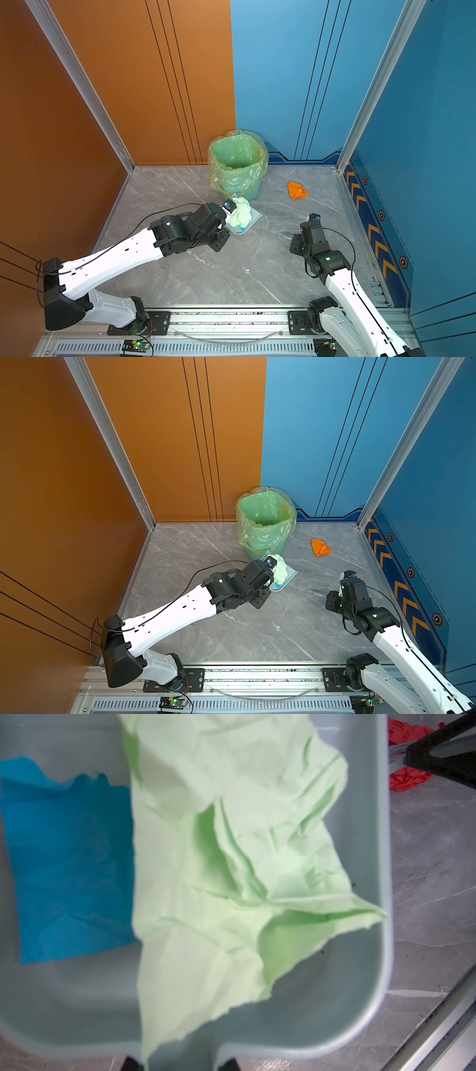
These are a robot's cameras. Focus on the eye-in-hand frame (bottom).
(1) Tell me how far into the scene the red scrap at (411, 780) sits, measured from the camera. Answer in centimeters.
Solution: 37.4 cm
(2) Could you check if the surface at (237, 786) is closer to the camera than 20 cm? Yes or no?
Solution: yes
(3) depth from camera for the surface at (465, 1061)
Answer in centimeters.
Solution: 32.7 cm
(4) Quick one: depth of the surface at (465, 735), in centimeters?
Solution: 22.7 cm
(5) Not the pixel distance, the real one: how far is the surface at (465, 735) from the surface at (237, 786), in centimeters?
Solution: 23.6 cm
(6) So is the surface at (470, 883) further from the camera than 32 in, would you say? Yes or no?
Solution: no
